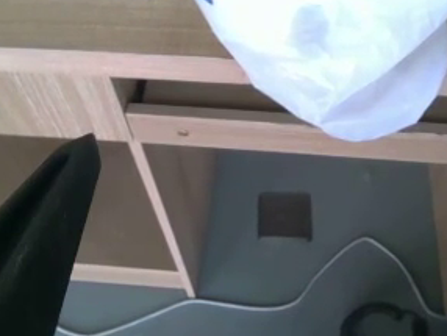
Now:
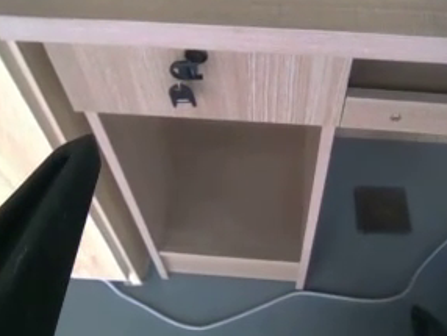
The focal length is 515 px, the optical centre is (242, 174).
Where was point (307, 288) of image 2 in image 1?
[198, 296]
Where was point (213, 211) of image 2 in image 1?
[101, 219]
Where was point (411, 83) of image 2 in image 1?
[196, 98]
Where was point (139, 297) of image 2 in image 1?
hidden
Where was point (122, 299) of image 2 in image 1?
hidden
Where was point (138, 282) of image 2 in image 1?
hidden
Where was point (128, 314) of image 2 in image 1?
hidden
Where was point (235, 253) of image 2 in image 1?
[117, 261]
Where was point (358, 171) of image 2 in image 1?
[265, 177]
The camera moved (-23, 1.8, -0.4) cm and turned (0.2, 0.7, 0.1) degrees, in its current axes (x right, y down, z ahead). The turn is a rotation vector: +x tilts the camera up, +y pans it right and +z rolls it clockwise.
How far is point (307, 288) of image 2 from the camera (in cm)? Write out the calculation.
Same point in image 1: (198, 296)
Lens distortion: small
With the camera's turn undone = (198, 296) rotated by (-0.2, -0.7, -0.1) degrees = (192, 298)
Shift in x = 192 − 307 = -115 px
Pixels from centre = 192 − 242 = -50 px
Depth = (focal length × move right − pixels from centre × move ahead) ÷ shift = (515 × (-23) − (-50) × (-0.4)) ÷ (-115) = (-11845 − 20) ÷ (-115) = -11865 ÷ (-115) = 103.2 cm
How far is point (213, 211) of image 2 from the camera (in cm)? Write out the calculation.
Same point in image 1: (101, 219)
Lens distortion: small
With the camera's turn undone = (101, 219) rotated by (-0.2, -0.7, -0.1) degrees = (94, 221)
Shift in x = 94 − 213 = -119 px
Pixels from centre = 94 − 242 = -148 px
Depth = (focal length × move right − pixels from centre × move ahead) ÷ shift = (515 × (-23) − (-148) × (-0.4)) ÷ (-119) = (-11845 − 59.2) ÷ (-119) = -11904.2 ÷ (-119) = 100.0 cm
